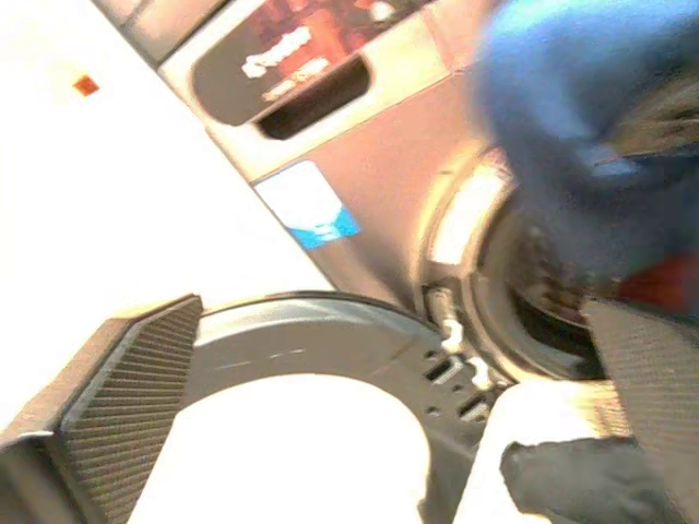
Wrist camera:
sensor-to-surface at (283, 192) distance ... 35 centimetres.
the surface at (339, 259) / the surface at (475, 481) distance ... 24 centimetres.
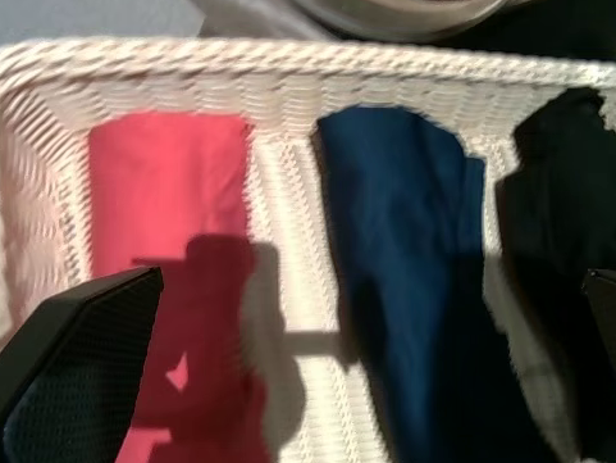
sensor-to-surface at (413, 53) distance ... 29 centimetres.
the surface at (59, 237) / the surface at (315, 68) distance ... 16 centimetres.
